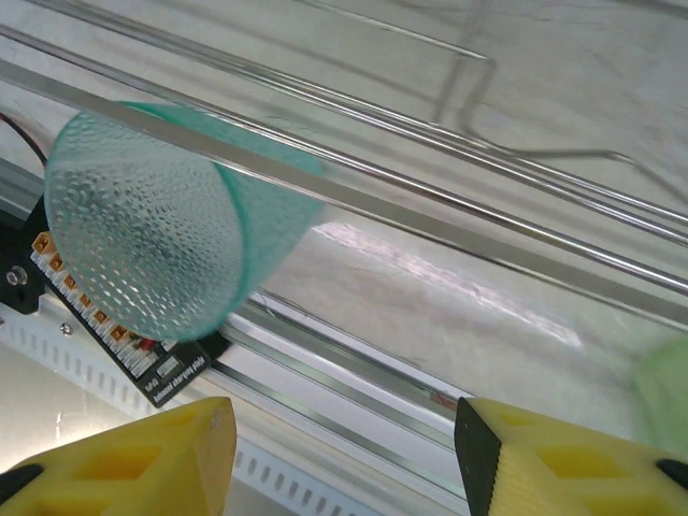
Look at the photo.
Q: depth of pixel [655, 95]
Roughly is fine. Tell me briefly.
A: Pixel [655, 95] appears at a camera distance of 16 centimetres.
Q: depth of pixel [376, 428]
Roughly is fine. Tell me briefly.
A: Pixel [376, 428] appears at a camera distance of 25 centimetres.
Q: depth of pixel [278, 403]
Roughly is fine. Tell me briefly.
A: Pixel [278, 403] appears at a camera distance of 27 centimetres.
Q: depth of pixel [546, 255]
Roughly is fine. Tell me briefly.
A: Pixel [546, 255] appears at a camera distance of 19 centimetres.
